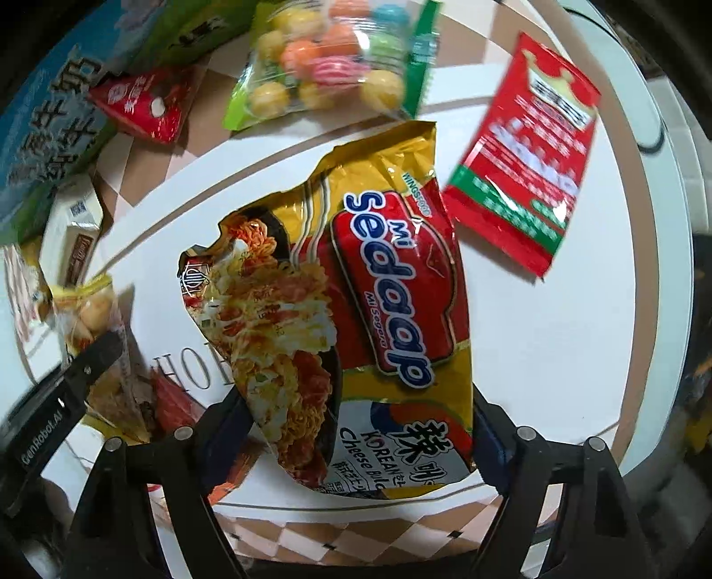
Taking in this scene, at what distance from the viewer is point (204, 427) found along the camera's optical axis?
67 millimetres

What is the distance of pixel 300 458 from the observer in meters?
0.082

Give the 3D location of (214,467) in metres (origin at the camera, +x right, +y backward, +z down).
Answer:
(-0.044, -0.059, 0.049)

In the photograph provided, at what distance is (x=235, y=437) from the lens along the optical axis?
76mm

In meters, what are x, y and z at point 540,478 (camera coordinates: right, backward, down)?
(0.044, -0.047, 0.045)

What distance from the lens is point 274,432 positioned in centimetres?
8.1

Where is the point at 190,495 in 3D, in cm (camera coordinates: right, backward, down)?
(-4.1, -4.1, 4.5)

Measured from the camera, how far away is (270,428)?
8.1 cm

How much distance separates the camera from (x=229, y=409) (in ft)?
0.253

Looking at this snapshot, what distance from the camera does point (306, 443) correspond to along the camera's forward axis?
0.264 feet

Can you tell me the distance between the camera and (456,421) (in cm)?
7.2

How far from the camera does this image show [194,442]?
0.061 meters
